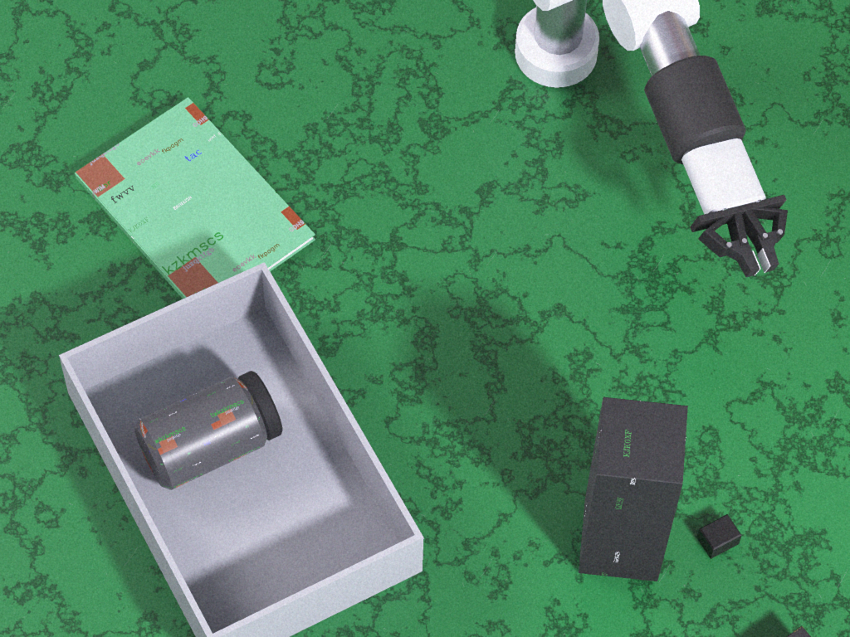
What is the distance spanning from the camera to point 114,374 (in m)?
2.287

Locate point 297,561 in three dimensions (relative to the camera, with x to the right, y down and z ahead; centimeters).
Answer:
(-11.1, 21.1, 220.9)

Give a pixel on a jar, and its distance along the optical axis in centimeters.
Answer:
(207, 430), 219.5 centimeters

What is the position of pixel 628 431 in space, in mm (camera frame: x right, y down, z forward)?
(164, 91, 2045)

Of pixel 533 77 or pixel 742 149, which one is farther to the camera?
pixel 533 77

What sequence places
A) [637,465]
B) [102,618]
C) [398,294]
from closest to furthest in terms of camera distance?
[637,465] < [102,618] < [398,294]

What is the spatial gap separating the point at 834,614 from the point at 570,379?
1.037ft

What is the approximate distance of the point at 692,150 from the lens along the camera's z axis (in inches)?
87.13

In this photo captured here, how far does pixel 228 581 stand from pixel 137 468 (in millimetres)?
136

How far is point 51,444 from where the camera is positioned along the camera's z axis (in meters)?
2.261

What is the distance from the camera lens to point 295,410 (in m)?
2.277

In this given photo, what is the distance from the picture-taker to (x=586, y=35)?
2.433m

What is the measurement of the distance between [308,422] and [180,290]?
0.578 feet

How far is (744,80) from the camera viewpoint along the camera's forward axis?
245.3cm

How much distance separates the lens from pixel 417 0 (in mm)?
2491

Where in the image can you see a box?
(632, 488)

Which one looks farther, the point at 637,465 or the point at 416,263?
the point at 416,263

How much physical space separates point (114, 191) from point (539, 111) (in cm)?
41.1

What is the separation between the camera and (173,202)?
2367 millimetres
